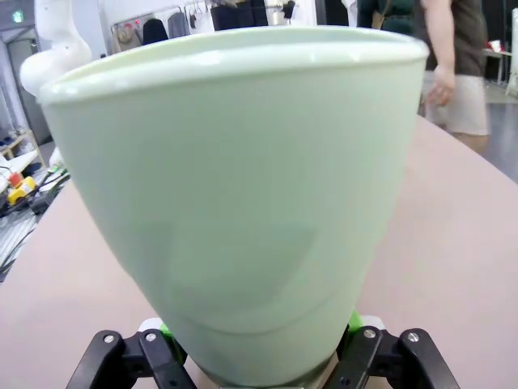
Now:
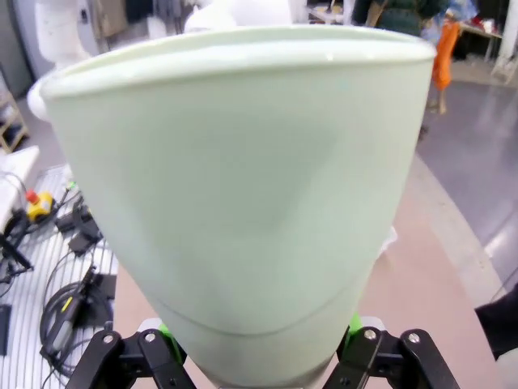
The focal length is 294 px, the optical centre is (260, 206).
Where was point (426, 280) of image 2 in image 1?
[472, 183]
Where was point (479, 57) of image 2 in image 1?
[492, 80]
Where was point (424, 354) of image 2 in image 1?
on the gripper
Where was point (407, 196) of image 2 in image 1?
[422, 118]
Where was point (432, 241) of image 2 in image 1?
[466, 149]
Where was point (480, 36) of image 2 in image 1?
[490, 58]
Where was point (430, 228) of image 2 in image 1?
[459, 140]
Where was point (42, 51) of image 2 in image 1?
[37, 28]
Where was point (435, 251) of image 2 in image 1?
[474, 158]
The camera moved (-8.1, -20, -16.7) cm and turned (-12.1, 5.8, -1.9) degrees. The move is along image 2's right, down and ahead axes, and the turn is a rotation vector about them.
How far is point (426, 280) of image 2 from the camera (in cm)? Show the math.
Match in image 1: (472, 183)
Lens distortion: too large to triangulate
Depth ≈ 43.6 cm
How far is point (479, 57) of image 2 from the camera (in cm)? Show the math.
Match in image 1: (492, 80)
Lens distortion: too large to triangulate
Depth ≈ 373.6 cm
